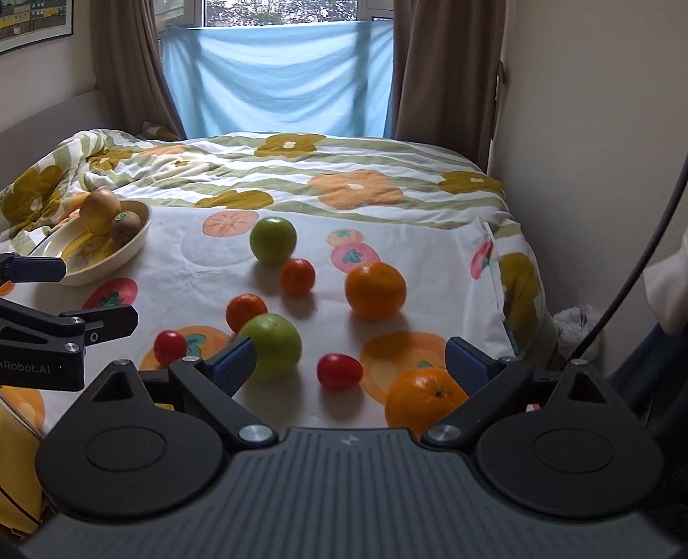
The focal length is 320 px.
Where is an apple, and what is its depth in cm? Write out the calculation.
Position in the image: (275, 336)
Endpoints: (262, 314), (282, 376)
Size in pixels = sqrt((282 - 262)^2 + (376 - 314)^2) = 65 px
True size: about 5.0 cm
Distance = focal length * true size / size in pixels = 320 * 5.0 / 65 = 24.6 cm
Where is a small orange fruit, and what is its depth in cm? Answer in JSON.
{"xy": [244, 307], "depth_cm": 26.6}
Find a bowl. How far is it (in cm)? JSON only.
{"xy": [91, 257], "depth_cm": 34.7}
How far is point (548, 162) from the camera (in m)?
0.868
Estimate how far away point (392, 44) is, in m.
1.314
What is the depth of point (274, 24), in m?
1.282
